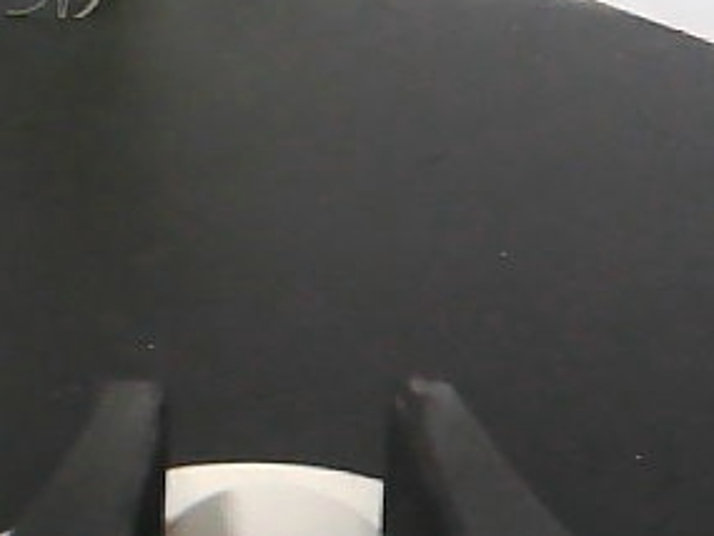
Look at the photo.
Along the viewing direction, how far away is the spot at 610,46? Answer in centimetres. Digits only.
=> 93
Depth reading at the spot at 682,6? Answer in centimetres. Digits only.
=> 96
I'd like the distance from the camera to the spot at 680,331. Answer in centimetres. Digits only.
=> 59
Compared with the spot at 304,51, is the spot at 697,514 closer to the camera?
=> Yes
How long would a straight line from the spot at 304,51 to the spot at 610,46 be? Answer in centimetres. Digits only.
=> 23
So is the spot at 439,316 further from the camera than 100 cm, would you say?
=> No
Using depth, how far is the spot at 682,6 from the spot at 697,514? Answer in centimetres. Digits only.
=> 57
